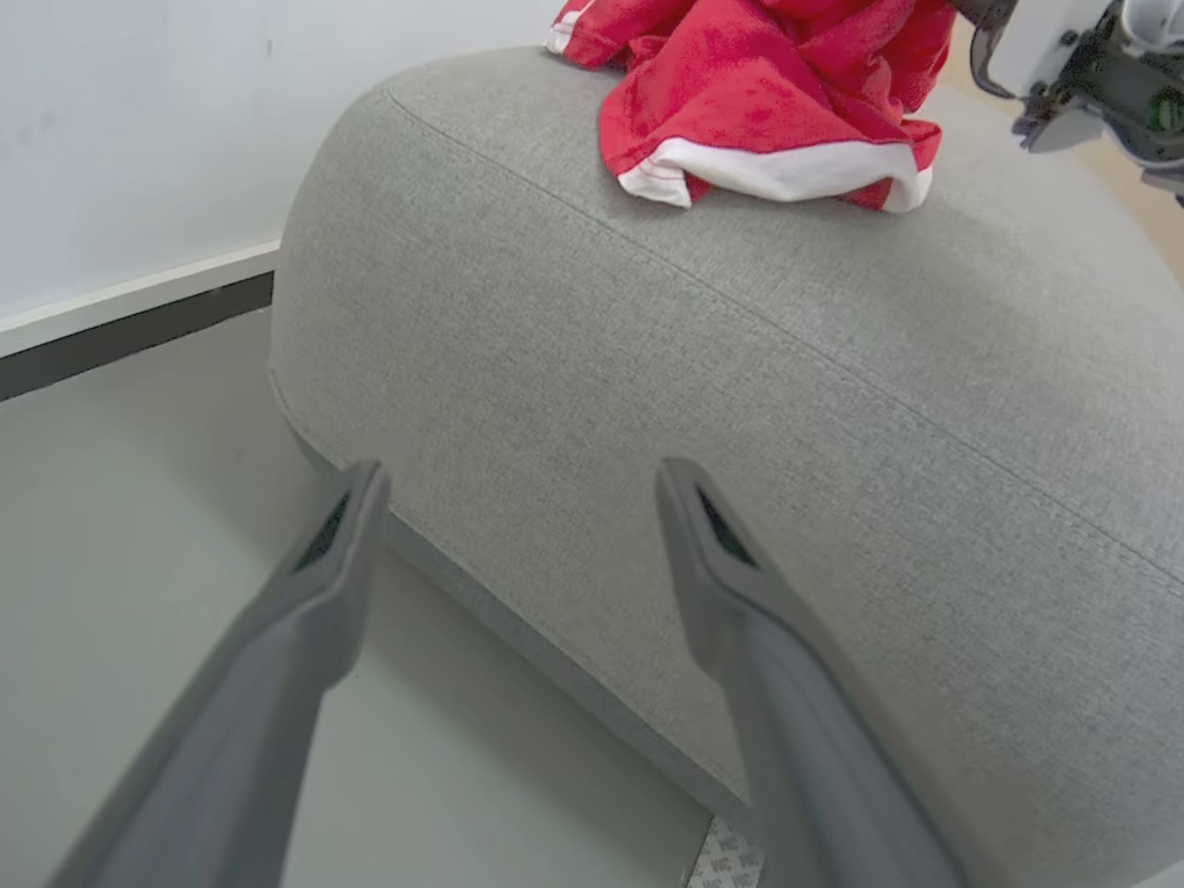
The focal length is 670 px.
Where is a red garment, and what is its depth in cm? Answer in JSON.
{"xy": [774, 22], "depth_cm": 32.2}
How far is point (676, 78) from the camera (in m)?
0.322
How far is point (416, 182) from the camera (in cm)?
32.9
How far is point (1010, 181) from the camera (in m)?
0.423
